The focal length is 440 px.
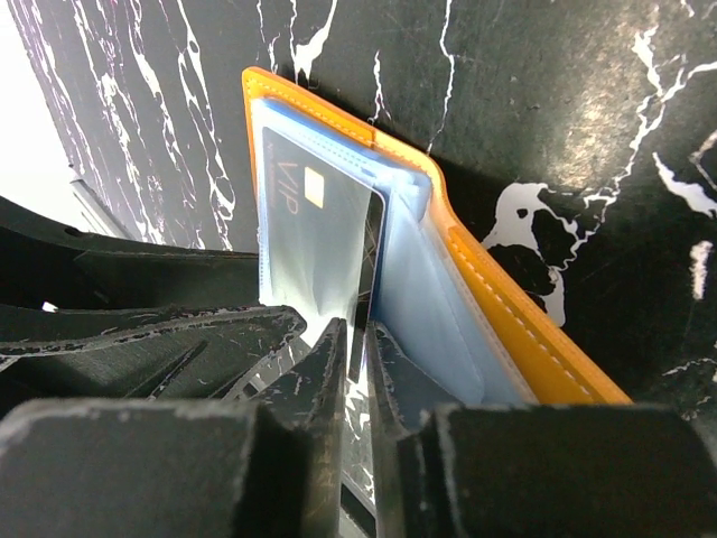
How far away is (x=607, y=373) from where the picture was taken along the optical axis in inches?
3.86

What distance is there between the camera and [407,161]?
0.113 metres

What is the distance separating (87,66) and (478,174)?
0.316 meters

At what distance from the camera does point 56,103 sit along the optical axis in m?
0.424

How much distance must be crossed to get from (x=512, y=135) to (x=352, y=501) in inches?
9.07

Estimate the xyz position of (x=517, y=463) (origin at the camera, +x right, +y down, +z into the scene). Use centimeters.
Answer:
(1.2, 1.4, 3.3)

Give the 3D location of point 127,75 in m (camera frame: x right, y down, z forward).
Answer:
(-0.135, -0.113, 0.248)

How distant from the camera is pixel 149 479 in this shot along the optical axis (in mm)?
31

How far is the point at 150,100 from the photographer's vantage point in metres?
0.237

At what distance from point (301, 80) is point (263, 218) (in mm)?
53

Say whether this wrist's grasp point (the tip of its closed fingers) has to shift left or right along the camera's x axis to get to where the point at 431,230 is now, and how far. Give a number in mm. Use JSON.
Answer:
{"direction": "right", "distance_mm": 18}

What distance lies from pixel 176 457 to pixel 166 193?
0.281m

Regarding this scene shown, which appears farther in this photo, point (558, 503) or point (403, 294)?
point (403, 294)

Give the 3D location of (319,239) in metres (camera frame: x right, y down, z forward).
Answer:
(-0.014, -0.011, 0.143)

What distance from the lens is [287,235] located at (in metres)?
0.158

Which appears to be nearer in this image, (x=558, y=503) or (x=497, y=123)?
(x=558, y=503)

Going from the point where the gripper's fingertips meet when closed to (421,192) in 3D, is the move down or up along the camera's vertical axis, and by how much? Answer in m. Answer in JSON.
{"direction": "up", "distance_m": 0.039}

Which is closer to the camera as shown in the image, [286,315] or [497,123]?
[497,123]

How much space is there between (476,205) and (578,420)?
79mm

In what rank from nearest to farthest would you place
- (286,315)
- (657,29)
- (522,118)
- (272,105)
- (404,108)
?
(657,29), (522,118), (404,108), (272,105), (286,315)

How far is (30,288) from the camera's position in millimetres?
162

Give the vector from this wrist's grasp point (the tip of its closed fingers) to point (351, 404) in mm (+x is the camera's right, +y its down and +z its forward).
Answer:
(-4, 41, 54)

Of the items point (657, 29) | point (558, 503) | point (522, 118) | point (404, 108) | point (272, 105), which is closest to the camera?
point (558, 503)

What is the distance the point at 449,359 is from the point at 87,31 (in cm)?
30.2

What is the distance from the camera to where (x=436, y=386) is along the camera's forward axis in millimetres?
89

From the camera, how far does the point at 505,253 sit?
0.347 ft

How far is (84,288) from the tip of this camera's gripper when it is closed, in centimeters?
10.8
